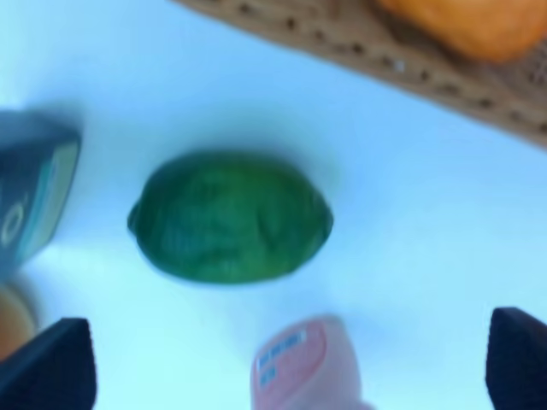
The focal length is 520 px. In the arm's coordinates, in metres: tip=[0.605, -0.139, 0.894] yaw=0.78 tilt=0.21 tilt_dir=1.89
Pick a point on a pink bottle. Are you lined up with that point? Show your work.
Pink bottle: pixel (304, 371)
Going straight down, the gripper lands at: (254, 237)
Gap right in the picture ≈ 0.024 m
Gap up in the picture ≈ -0.069 m
Picture right, in the arm's axes = (cos(yaw), sin(yaw)) = (cos(0.78), sin(0.78)) = (0.711, 0.703)
Picture up, in the arm's axes = (-sin(yaw), cos(yaw)) = (-0.703, 0.711)
Move = gap right × picture right + gap up × picture up = 0.024 × (0.711, 0.703) + (-0.069) × (-0.703, 0.711) = (0.066, -0.032) m
New position = tip + move = (0.605, -0.139) + (0.066, -0.032) = (0.671, -0.171) m
Length of the move = √(0.066² + (-0.032)²) = 0.073 m
Lined up (within 0.02 m)? 0.073 ≥ 0.02, so no
